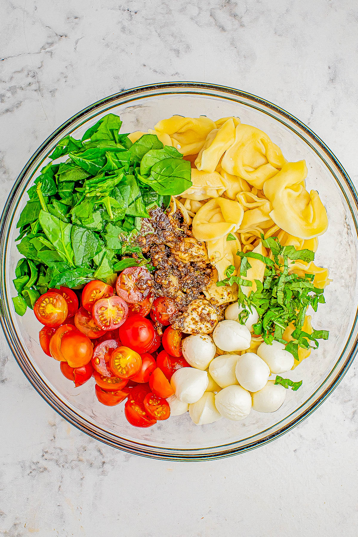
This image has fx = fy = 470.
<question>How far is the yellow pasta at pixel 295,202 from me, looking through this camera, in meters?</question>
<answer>0.323 m</answer>
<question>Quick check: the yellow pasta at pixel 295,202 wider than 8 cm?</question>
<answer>no</answer>
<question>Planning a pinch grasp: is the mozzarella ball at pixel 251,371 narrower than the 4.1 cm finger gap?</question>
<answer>yes</answer>
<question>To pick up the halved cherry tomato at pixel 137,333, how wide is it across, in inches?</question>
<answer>1.0 in</answer>
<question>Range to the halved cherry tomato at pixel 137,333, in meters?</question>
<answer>0.308 m</answer>
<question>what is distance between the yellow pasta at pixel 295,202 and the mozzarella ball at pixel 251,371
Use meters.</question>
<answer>0.118 m</answer>
